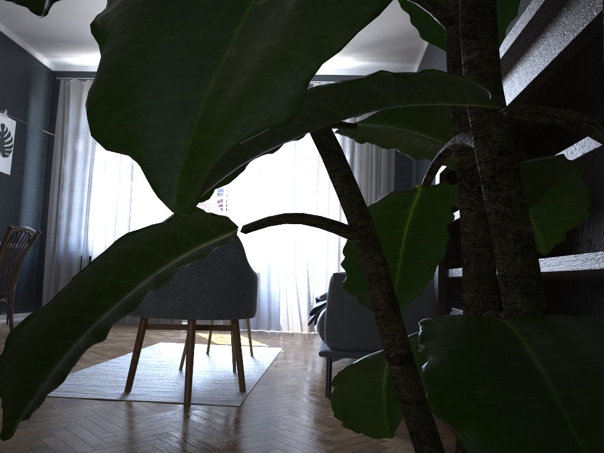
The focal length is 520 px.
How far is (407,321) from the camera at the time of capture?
2.39m

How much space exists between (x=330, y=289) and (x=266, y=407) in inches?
24.1

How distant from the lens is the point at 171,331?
17.2 feet

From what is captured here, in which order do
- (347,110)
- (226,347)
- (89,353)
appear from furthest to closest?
(226,347) > (89,353) > (347,110)

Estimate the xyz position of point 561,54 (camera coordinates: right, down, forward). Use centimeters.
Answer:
(55, -38, 111)

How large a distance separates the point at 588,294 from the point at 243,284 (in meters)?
1.41

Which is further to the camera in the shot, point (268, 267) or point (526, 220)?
point (268, 267)

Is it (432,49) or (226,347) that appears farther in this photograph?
(432,49)

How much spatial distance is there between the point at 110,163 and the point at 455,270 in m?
4.89

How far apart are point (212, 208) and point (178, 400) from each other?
4.12 meters

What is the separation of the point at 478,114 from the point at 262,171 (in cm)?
561

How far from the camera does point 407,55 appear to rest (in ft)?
18.4

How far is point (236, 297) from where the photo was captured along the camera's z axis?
2.40 metres

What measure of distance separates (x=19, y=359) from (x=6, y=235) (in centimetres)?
327

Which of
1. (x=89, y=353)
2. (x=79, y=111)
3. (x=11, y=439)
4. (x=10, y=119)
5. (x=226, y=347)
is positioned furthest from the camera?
(x=79, y=111)

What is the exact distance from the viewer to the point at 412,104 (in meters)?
0.23

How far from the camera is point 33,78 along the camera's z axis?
5.88 meters

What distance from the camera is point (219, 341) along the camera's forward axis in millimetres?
4540

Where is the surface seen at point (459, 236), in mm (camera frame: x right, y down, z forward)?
(706, 6, 2341)

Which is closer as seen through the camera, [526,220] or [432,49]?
[526,220]

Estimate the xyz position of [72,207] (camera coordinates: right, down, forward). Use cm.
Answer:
(-261, -31, 595)

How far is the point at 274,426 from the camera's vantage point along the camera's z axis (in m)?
1.94

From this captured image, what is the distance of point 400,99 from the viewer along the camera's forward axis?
22 centimetres
